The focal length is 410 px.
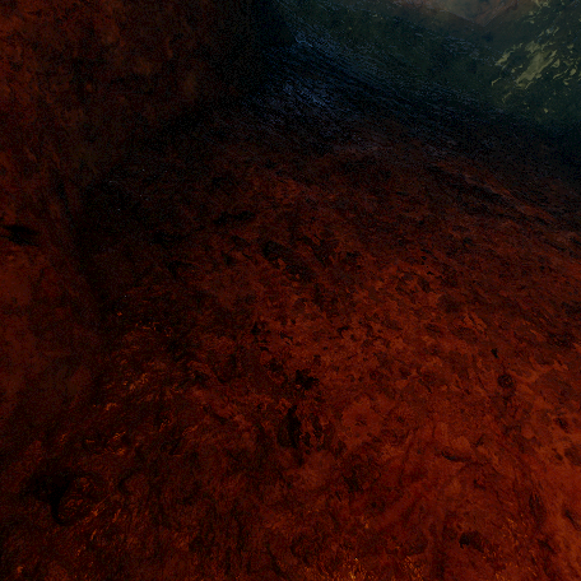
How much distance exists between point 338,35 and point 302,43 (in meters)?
0.96

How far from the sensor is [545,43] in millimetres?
5811

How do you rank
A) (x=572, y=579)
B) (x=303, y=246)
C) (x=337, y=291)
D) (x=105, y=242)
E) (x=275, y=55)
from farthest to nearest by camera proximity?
1. (x=275, y=55)
2. (x=303, y=246)
3. (x=337, y=291)
4. (x=105, y=242)
5. (x=572, y=579)

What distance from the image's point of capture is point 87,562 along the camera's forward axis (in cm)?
105

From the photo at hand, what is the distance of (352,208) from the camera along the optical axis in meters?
2.42

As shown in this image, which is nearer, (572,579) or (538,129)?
(572,579)

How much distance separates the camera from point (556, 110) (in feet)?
17.5

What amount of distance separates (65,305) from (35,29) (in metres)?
1.05

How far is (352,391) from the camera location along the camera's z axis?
1.58 meters

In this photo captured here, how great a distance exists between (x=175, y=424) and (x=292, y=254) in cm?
98

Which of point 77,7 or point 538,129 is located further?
point 538,129

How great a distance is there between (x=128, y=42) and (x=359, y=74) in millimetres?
2939

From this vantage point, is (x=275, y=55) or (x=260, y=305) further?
(x=275, y=55)

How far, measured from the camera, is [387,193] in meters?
2.63

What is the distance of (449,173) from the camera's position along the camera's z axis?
2996 millimetres

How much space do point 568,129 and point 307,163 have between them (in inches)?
134

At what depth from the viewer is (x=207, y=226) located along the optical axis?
1930 millimetres

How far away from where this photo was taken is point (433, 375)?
67.0 inches

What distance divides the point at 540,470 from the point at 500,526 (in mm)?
309

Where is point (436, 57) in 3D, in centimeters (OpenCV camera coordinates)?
(203, -323, 543)

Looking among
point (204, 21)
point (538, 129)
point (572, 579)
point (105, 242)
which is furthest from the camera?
point (538, 129)

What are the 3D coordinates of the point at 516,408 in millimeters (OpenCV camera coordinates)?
(951, 490, 1690)

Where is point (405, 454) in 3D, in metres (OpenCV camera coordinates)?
(0.41, 0.58, 1.45)
